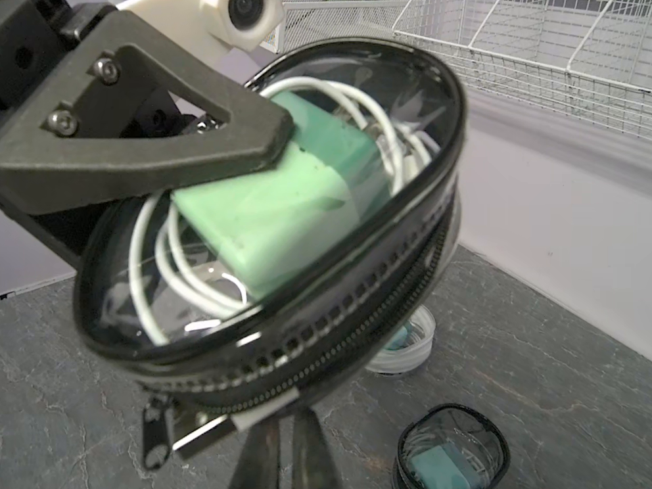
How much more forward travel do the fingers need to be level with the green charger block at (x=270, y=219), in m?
0.02
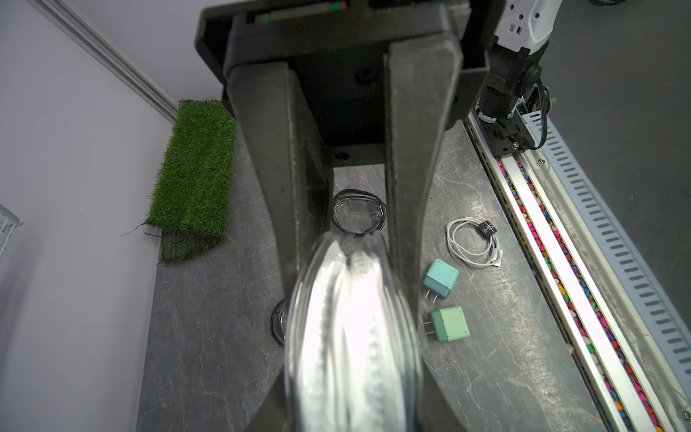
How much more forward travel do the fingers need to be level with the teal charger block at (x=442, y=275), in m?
0.23
